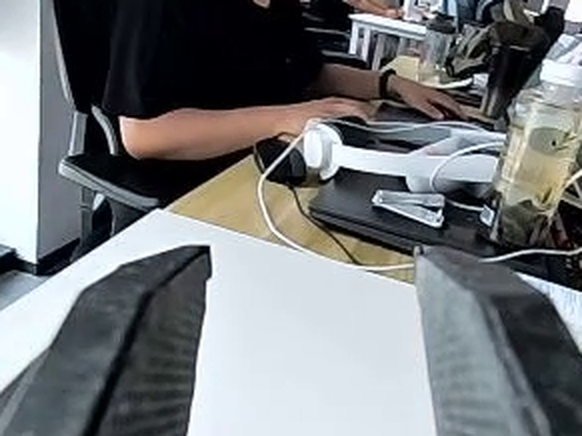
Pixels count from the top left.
Query: Length of the bottle at (551,115)? Give it in inches. Just the number.
Result: 7
Query: check: width of the bottle at (551,115) < 1 inch?
Result: No.
